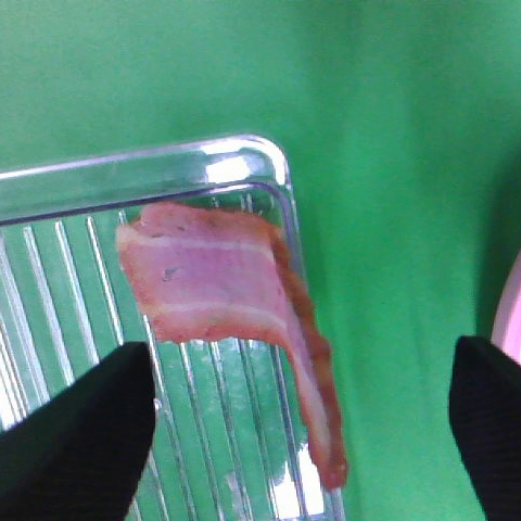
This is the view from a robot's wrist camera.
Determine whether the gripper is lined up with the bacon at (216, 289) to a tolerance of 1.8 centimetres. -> No.
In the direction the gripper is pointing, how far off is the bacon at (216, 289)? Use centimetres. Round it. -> Approximately 7 centimetres.
